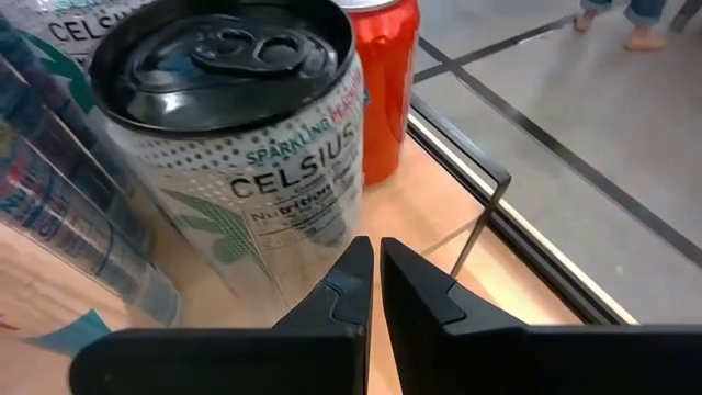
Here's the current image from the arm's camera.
Query: Identify whichever of the red can seen at [387, 88] and pixel [504, 292] lies farther from the camera.
Result: pixel [504, 292]
Query: How far is the red can seen at [387, 88] from pixel [603, 51], in m? No need to be exact. Digits only.
Result: 2.44
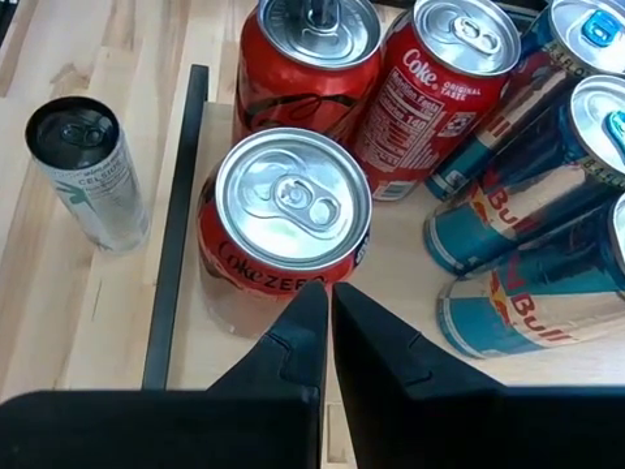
Query: How far is the Coke Zero can seen at [288, 207] from the Coca-Cola can seen at [436, 97], in m? No need to be exact. Digits only.
Result: 0.10
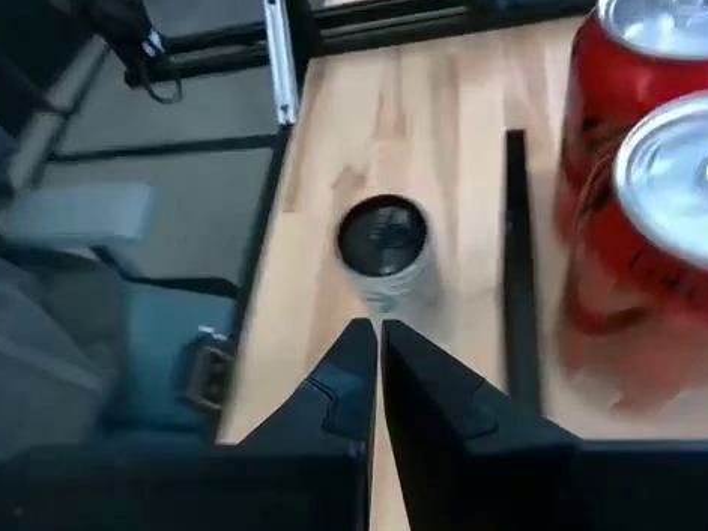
Query: How far is the shelf seen at [331, 160] from pixel [504, 86], in m? No need to be exact. Digits only.
Result: 0.20
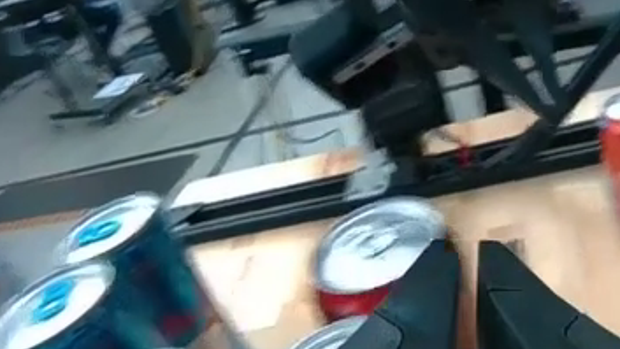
Query: How far is pixel [18, 293] from pixel [79, 104], in m? No need to be exact. Digits only.
Result: 4.48
